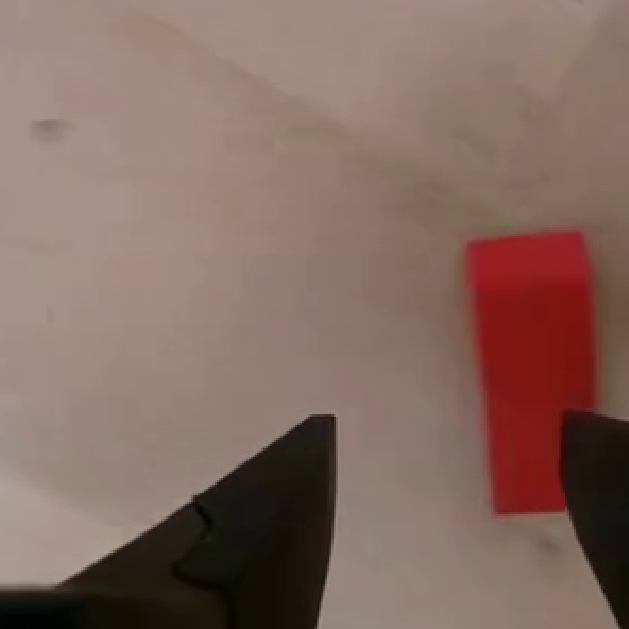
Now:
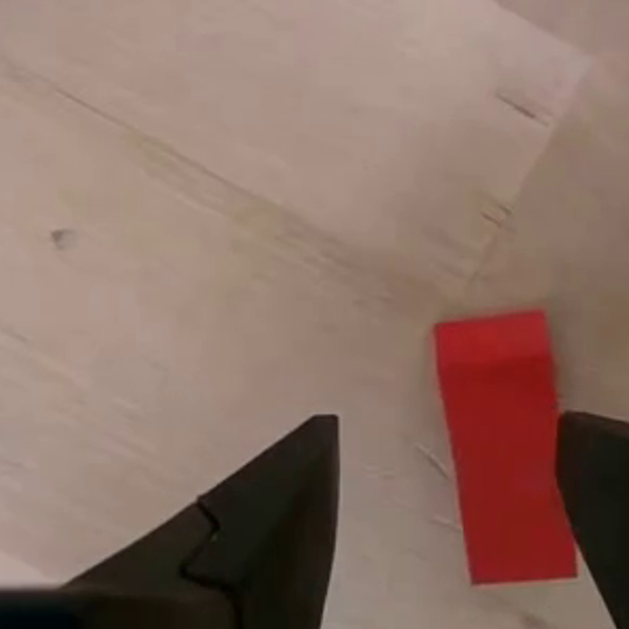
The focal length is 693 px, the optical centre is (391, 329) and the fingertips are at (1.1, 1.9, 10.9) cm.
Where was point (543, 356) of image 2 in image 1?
[581, 282]
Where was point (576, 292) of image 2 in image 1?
[616, 201]
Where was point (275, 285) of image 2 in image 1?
[286, 187]
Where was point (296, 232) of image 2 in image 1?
[310, 128]
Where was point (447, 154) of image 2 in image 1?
[480, 42]
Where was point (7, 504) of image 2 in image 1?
out of view
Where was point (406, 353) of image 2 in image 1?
[433, 263]
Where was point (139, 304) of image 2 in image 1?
[136, 205]
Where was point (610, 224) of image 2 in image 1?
out of view
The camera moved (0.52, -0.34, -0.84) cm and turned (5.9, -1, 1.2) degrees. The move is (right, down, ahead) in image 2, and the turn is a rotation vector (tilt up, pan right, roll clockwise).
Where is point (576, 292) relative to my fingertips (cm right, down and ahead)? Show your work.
Same point in image 1: (616, 201)
Lens distortion: small
Without the rotation = (616, 201) rotated by (-5.9, 1, -1.2) degrees = (624, 268)
Disparity in x = 624 - 576 = 48 px
Pixels from centre = 624 - 391 = 233 px
Depth = (focal length * move right - pixels from centre * move ahead) / disparity = (693 * 0.52 - 233 * (-0.84)) / 48 = (360.36 - (-195.72)) / 48 = 556.08 / 48 = 11.6 cm
Right of the camera = (x - centre x) * depth / focal length = (576 - 391) * 11.6 / 693 = 3.1 cm
Down from the camera = (y - centre y) * depth / focal length = (292 - 329) * 11.6 / 693 = -0.6 cm
Offset = (right, down, depth) - fingertips = (3.1, -0.6, 11.6) - (1.1, 1.9, 10.9) = (2.0, -2.5, 0.7) cm
Would closing now pinch that exact spot? no
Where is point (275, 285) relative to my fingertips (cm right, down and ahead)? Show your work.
Same point in image 1: (286, 187)
Lens distortion: small
Without the rotation = (286, 187) rotated by (-5.9, 1, -1.2) degrees = (298, 262)
Disparity in x = 298 - 275 = 23 px
Pixels from centre = 298 - 391 = -93 px
Depth = (focal length * move right - pixels from centre * move ahead) / disparity = (693 * 0.52 - (-93) * (-0.84)) / 23 = (360.36 - 78.12) / 23 = 282.24 / 23 = 12.3 cm
Right of the camera = (x - centre x) * depth / focal length = (275 - 391) * 12.3 / 693 = -2.1 cm
Down from the camera = (y - centre y) * depth / focal length = (285 - 329) * 12.3 / 693 = -0.8 cm
Offset = (right, down, depth) - fingertips = (-2.1, -0.8, 12.3) - (1.1, 1.9, 10.9) = (-3.2, -2.7, 1.4) cm
Would closing now pinch that exact spot? no
